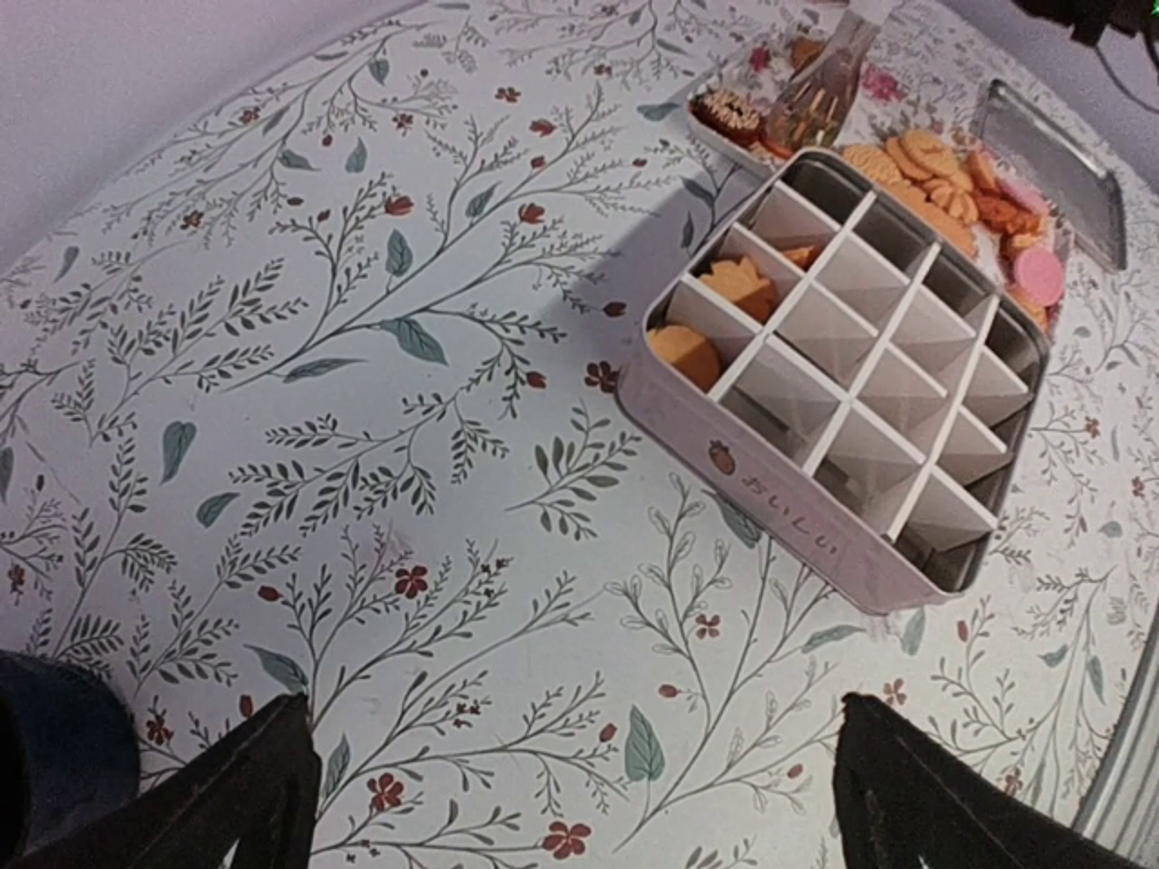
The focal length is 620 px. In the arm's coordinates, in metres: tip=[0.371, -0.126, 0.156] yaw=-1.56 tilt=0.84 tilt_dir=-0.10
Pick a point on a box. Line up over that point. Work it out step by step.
Box: pixel (859, 429)
Spot straight below the gripper: (531, 694)
Offset right in the picture ≈ 0.137 m
Offset up in the picture ≈ 0.104 m
Picture right, in the arm's axes = (cos(yaw), sin(yaw)) = (cos(-1.56), sin(-1.56)) = (0.011, -1.000)
Picture up, in the arm's axes = (-sin(yaw), cos(yaw)) = (1.000, 0.011)
Move = offset right · picture right + offset up · picture up = 0.137 · (0.011, -1.000) + 0.104 · (1.000, 0.011) = (0.106, -0.136) m
New position = tip + move = (0.371, -0.126) + (0.106, -0.136) = (0.477, -0.262) m
Length of the move = √(0.106² + (-0.136)²) = 0.172 m
Lined up already (within 0.02 m)? 0.172 ≥ 0.02, so no
